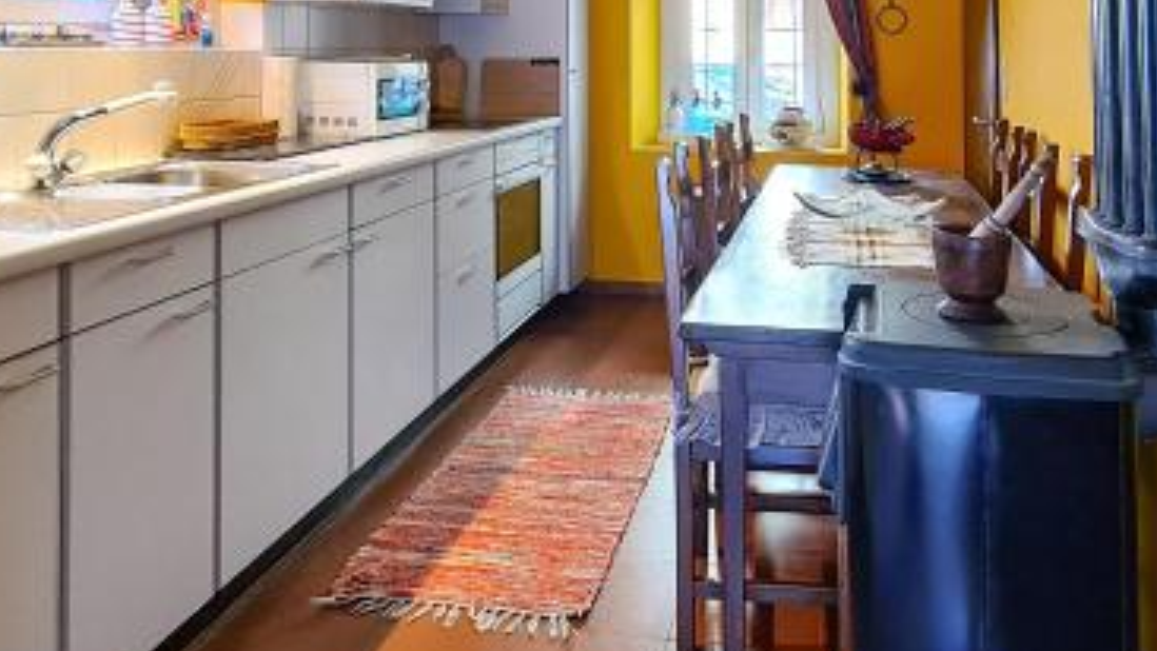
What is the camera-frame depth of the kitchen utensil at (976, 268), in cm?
169.9
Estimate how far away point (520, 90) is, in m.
6.312
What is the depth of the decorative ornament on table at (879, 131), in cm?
449.6
